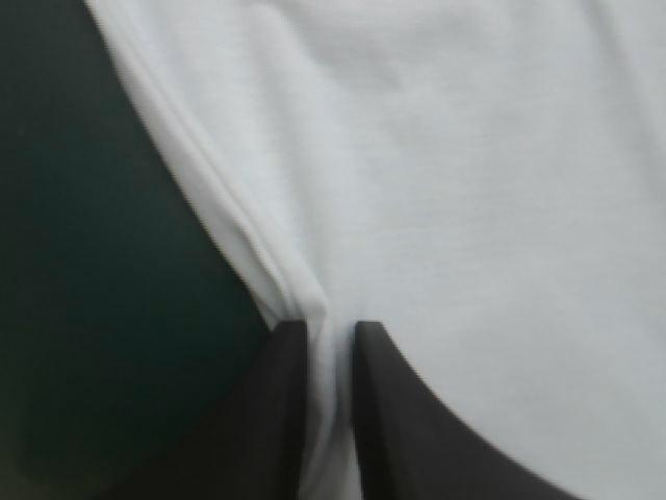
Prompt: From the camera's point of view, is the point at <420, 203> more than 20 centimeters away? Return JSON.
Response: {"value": false}

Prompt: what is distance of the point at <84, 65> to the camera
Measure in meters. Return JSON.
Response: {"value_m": 0.114}

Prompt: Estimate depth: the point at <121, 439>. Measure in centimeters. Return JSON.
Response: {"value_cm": 10.8}

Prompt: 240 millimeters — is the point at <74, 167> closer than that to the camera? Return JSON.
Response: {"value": true}

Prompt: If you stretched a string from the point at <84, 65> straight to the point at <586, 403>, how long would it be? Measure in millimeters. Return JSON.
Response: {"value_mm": 139}

